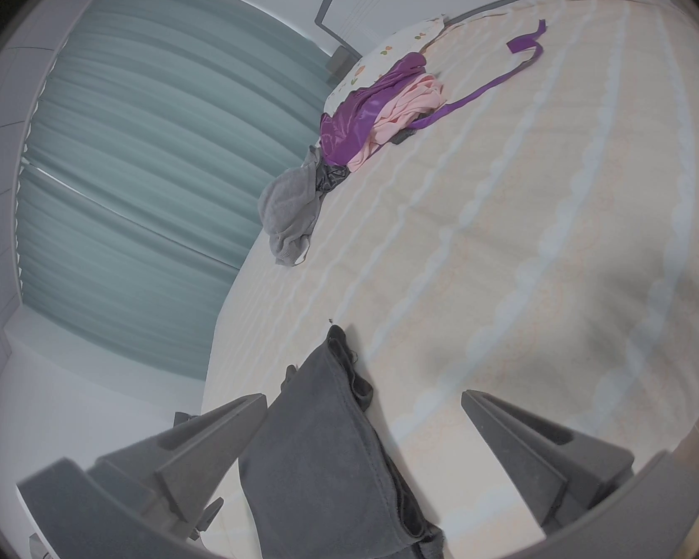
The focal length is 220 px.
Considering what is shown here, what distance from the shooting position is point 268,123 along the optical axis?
120.6 cm

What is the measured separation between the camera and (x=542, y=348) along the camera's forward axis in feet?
0.294

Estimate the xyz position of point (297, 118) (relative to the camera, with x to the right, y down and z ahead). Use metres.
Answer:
(-0.358, -1.075, 1.245)

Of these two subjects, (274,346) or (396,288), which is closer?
(396,288)

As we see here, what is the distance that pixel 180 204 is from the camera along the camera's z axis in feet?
4.159

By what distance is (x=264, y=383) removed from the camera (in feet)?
1.176

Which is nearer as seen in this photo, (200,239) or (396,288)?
(396,288)

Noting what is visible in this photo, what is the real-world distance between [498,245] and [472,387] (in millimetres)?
100

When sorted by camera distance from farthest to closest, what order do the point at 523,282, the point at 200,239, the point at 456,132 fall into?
1. the point at 200,239
2. the point at 456,132
3. the point at 523,282

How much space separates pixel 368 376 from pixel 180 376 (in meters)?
2.892

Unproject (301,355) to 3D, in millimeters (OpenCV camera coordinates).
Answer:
(-69, 107, 292)

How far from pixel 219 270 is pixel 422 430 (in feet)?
6.082

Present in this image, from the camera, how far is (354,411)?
161 mm

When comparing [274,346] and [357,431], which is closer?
[357,431]

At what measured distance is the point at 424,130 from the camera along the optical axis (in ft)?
0.911

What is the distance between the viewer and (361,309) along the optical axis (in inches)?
9.12

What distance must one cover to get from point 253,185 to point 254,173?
8.7 cm

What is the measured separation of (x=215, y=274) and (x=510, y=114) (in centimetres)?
192.8

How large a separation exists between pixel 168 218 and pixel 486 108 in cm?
184.8

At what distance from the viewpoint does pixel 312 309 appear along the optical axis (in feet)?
1.046

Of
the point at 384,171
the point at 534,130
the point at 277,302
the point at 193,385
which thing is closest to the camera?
the point at 534,130

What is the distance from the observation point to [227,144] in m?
1.192

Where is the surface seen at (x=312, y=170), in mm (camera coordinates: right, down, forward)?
(-88, -256, 479)
